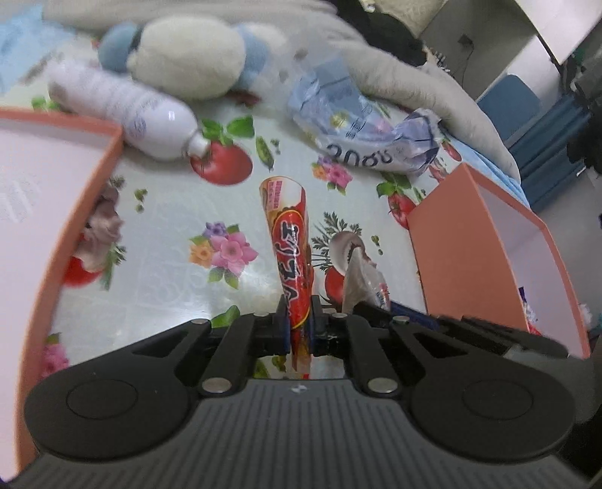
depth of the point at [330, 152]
Its depth is about 13.8 in.

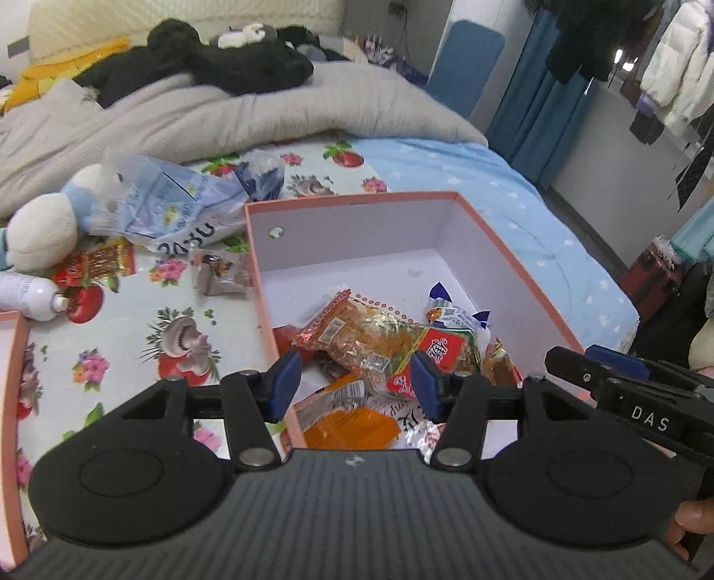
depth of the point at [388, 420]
Its depth is about 10.9 in.

